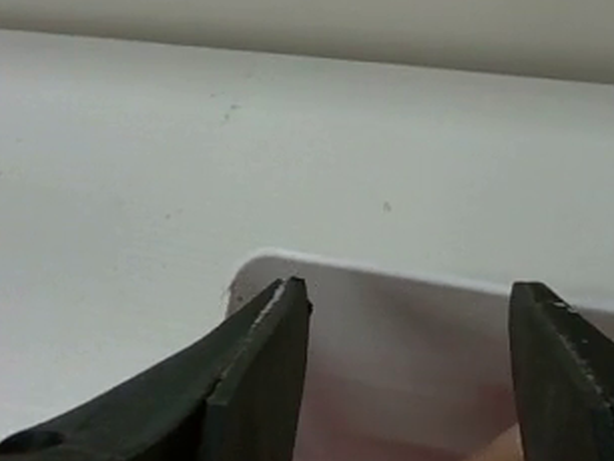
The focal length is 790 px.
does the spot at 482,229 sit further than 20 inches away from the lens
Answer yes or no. no
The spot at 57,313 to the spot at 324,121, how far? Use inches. 6 inches
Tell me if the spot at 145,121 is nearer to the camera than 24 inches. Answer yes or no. yes
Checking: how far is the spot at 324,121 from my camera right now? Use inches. 15 inches
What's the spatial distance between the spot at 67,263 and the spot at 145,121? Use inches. 3 inches
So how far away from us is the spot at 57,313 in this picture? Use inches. 14 inches
